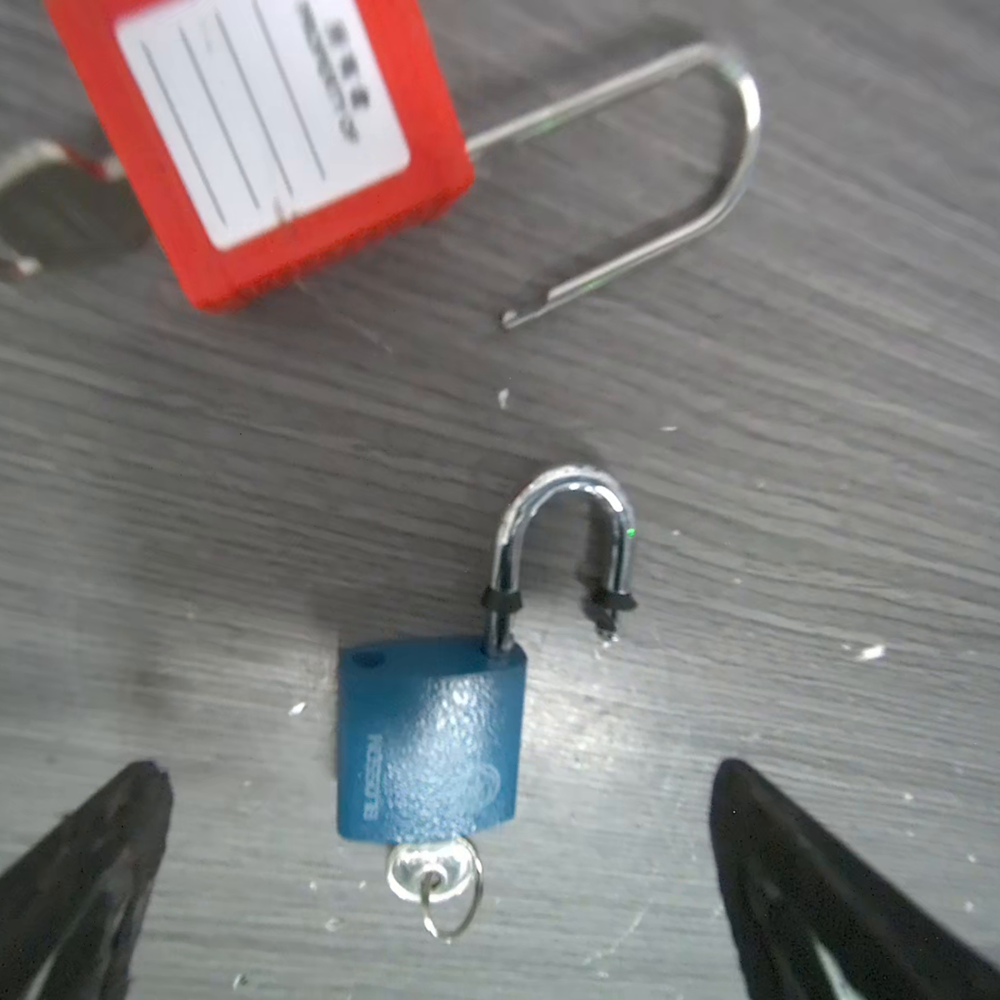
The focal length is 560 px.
**Question:** From the camera's view, the red padlock @ (269, 138) is not on which side of the silver key @ (427, 869): left or right?
[A] left [B] right
**Answer:** B

**Question:** Pulled directly away from the camera, would the silver key @ (427, 869) lead the way ahead of the red padlock @ (269, 138)?
[A] no [B] yes
**Answer:** B

**Question:** If a robot that mixes up left and right were told to grab the one on the right in this view, which of the red padlock @ (269, 138) or the silver key @ (427, 869) would it grab?
[A] the red padlock [B] the silver key
**Answer:** A

